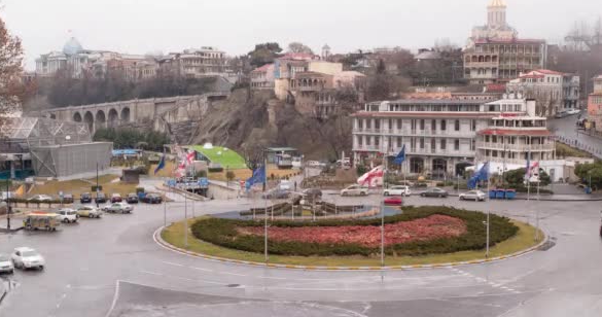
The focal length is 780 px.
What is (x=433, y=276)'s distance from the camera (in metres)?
36.7

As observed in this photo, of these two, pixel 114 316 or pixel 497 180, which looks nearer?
pixel 114 316

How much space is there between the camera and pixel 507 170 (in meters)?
73.5

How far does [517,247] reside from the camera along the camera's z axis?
142 feet

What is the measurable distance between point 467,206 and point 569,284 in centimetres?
2734

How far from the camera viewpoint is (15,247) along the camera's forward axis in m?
46.0

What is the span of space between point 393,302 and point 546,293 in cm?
672

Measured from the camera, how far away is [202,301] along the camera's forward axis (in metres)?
32.4

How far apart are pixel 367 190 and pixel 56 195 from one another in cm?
3086

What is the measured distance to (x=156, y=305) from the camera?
104ft

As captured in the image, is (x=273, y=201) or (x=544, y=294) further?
(x=273, y=201)

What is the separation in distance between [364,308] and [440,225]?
17.8 m

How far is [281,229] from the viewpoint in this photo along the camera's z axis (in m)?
47.2

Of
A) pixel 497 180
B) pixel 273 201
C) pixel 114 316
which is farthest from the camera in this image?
pixel 497 180

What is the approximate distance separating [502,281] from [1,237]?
32.4 m

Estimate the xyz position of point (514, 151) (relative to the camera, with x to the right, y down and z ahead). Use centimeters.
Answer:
(2129, -67, 7752)

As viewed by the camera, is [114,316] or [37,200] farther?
[37,200]

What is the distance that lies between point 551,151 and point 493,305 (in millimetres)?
49363

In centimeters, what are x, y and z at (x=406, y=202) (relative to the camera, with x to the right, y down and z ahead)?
(889, 367, 6504)

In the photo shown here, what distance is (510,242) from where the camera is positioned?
4490 centimetres

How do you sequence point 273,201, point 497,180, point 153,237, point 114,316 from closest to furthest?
point 114,316, point 153,237, point 273,201, point 497,180

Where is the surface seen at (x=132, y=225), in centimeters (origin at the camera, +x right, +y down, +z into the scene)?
(-1179, 471, 5423)

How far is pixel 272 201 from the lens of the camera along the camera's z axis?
5587cm
